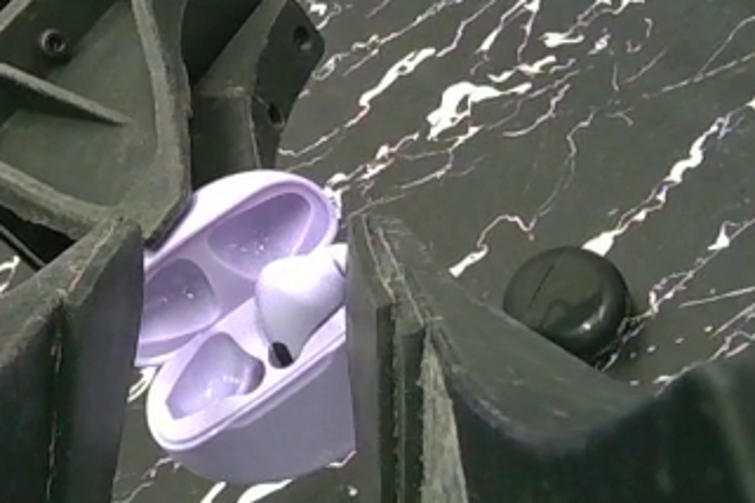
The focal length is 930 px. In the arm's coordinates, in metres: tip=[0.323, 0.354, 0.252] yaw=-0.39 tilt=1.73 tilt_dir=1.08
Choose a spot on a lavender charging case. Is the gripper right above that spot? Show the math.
Lavender charging case: pixel (241, 421)
Spot straight below the gripper: (280, 274)
Offset right in the picture ~ -0.013 m
Offset up in the picture ~ -0.017 m
Picture right, in the arm's axes = (cos(yaw), sin(yaw)) = (cos(-0.39), sin(-0.39)) = (0.925, -0.380)
Picture up, in the arm's axes = (-sin(yaw), cos(yaw)) = (0.380, 0.925)
Move = offset right * picture right + offset up * picture up = -0.013 * (0.925, -0.380) + (-0.017) * (0.380, 0.925) = (-0.018, -0.011) m
New position = tip + move = (0.323, 0.354) + (-0.018, -0.011) = (0.305, 0.343) m
Length of the move = sqrt((-0.018)**2 + (-0.011)**2) = 0.021 m
Lined up (within 0.02 m)? 0.021 >= 0.02, so no
